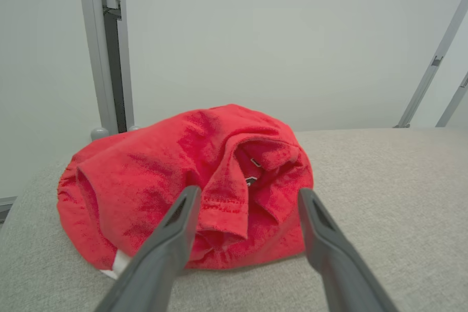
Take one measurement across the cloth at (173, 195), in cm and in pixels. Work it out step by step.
True size ≈ 19.3 cm
Edge pixels: (59, 213), (311, 174)
Size in the image = √((311 - 59)² + (213 - 174)²) = 255 px
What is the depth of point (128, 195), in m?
0.134
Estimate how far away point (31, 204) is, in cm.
24.2
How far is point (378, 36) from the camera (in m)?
0.725
